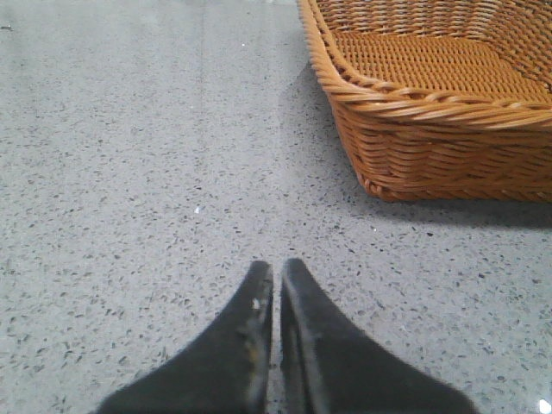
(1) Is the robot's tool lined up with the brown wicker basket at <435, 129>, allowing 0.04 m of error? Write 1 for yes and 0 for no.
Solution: 0
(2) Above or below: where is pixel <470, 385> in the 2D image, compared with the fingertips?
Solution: In the 2D image, pixel <470, 385> is below the fingertips.
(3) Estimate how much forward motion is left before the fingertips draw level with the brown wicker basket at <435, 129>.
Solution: Around 0.072 m to go.
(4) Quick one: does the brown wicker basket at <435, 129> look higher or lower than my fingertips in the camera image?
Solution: The brown wicker basket at <435, 129> is higher in the camera image.
